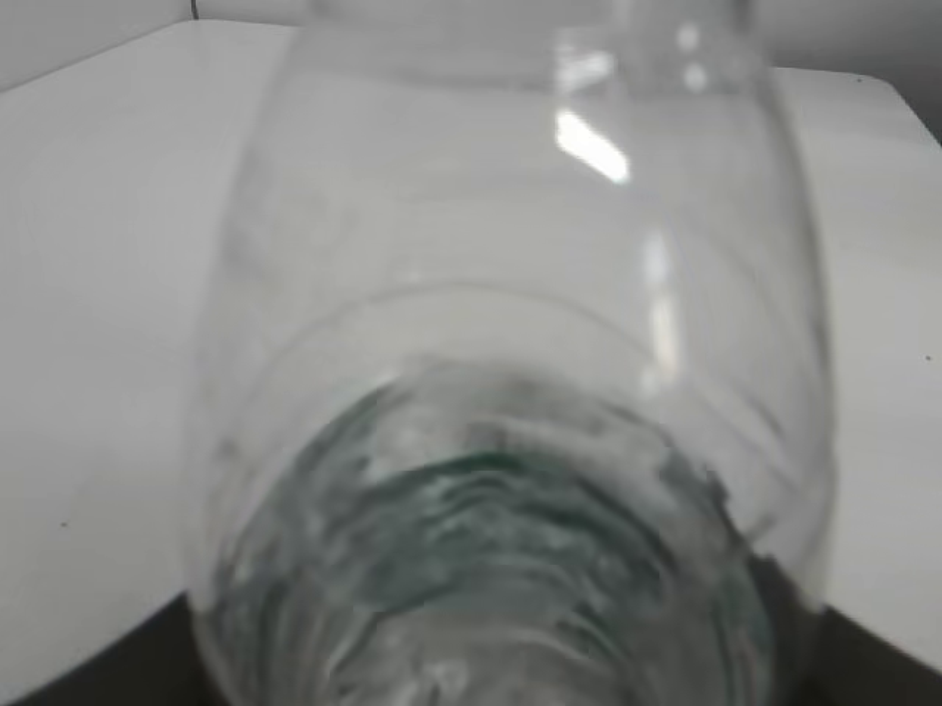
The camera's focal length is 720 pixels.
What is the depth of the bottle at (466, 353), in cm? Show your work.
Real size ~ 21.9 cm
Opposite edges: (199, 353), (827, 353)
Size in pixels = 827 - 199 = 628 px
Depth = focal length * real size / size in pixels = 720 * 21.9 / 628 = 25.1 cm
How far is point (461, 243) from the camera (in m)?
0.309
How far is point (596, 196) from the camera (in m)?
0.344
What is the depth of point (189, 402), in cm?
23.3
